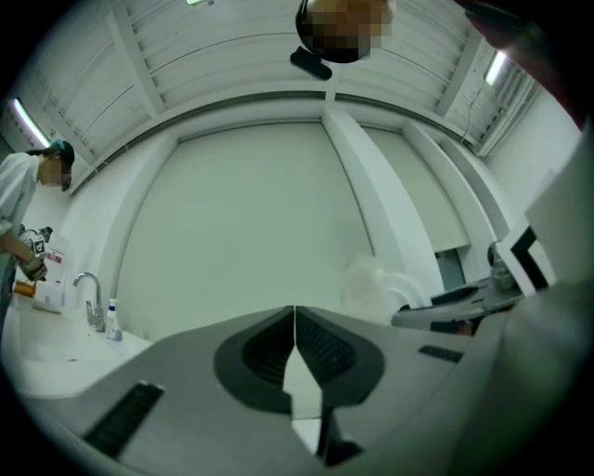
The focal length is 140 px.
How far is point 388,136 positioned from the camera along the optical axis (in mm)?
1213

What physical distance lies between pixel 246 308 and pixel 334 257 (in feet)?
1.442

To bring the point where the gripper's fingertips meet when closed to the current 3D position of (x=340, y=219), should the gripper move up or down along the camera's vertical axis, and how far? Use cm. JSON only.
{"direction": "up", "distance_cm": 14.4}

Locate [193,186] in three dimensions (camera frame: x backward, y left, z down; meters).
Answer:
(-0.793, 0.704, -0.343)

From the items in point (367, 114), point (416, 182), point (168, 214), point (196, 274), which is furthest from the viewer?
point (367, 114)

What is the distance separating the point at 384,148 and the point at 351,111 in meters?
0.560

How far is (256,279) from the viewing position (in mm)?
560

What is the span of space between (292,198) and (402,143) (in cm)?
152.0

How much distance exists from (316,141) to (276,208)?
771 mm

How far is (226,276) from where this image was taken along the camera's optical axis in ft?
1.808

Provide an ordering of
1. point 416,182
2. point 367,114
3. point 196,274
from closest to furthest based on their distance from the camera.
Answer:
point 196,274 → point 416,182 → point 367,114

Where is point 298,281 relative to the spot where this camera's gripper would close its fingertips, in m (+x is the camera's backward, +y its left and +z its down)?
(-0.462, 0.003, 0.133)

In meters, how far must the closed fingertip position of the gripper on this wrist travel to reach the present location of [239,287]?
0.518

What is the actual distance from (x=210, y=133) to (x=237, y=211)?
1.175 meters

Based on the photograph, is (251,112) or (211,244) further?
(251,112)

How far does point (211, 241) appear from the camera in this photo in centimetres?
62.2

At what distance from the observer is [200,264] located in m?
0.566

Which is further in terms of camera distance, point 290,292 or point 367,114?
point 367,114

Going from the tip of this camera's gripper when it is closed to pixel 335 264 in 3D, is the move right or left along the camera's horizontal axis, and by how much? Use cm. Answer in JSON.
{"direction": "right", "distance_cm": 16.6}

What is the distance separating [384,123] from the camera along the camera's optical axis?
4.017 ft

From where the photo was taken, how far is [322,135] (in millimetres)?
1098

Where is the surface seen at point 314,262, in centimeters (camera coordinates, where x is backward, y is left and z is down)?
(-61.2, -7.5, 11.5)

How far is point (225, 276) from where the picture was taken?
1.805 feet

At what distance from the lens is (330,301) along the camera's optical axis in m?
0.544

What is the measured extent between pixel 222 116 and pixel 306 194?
1.278 meters

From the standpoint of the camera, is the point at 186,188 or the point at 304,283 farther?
the point at 186,188

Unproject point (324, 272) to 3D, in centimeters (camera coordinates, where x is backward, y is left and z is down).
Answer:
(-59.5, -11.9, 15.8)
